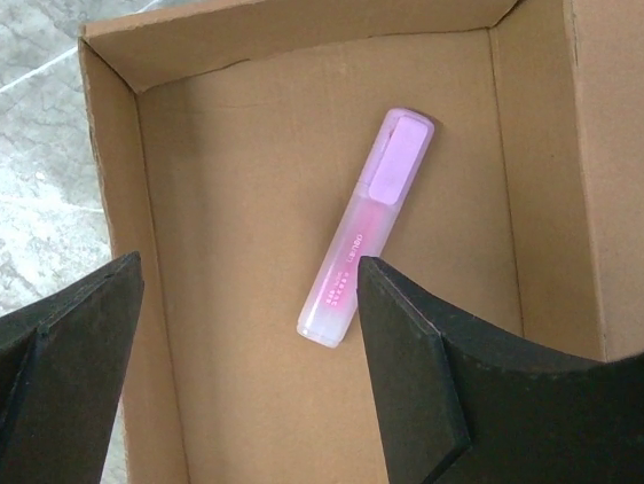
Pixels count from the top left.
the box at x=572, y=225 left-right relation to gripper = right
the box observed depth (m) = 0.20
